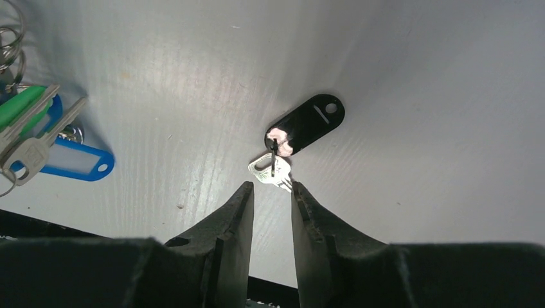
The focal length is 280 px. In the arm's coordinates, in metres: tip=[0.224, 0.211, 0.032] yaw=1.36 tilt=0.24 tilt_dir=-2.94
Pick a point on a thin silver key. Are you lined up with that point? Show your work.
Thin silver key: pixel (29, 152)
Where the gripper would land: (275, 158)
Error right in the image: about -0.117 m
Error up in the image: about 0.023 m
Image right, in the arm's axes = (cos(yaw), sin(yaw)) = (cos(1.36), sin(1.36)) = (0.209, 0.978)
Image up, in the arm's axes = (-sin(yaw), cos(yaw)) = (-0.978, 0.209)
Move = error right * image right + error up * image up = -0.117 * (0.209, 0.978) + 0.023 * (-0.978, 0.209) = (-0.047, -0.110) m
Target = tip + move = (0.224, 0.211) + (-0.047, -0.110) = (0.177, 0.101) m
Distance to move = sqrt((-0.047)^2 + (-0.110)^2) = 0.120 m
Lined up (within 0.02 m)? 0.120 >= 0.02, so no
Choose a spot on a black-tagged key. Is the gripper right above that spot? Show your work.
Black-tagged key: pixel (317, 117)
Where the gripper would land: (275, 158)
Error right in the image: about 0.022 m
Error up in the image: about 0.029 m
Image right, in the arm's axes = (cos(yaw), sin(yaw)) = (cos(1.36), sin(1.36)) = (0.209, 0.978)
Image up, in the arm's axes = (-sin(yaw), cos(yaw)) = (-0.978, 0.209)
Move = error right * image right + error up * image up = 0.022 * (0.209, 0.978) + 0.029 * (-0.978, 0.209) = (-0.024, 0.028) m
Target = tip + move = (0.224, 0.211) + (-0.024, 0.028) = (0.200, 0.239) m
Distance to move = sqrt((-0.024)^2 + 0.028^2) = 0.037 m
Lined up (within 0.02 m)? 0.037 >= 0.02, so no
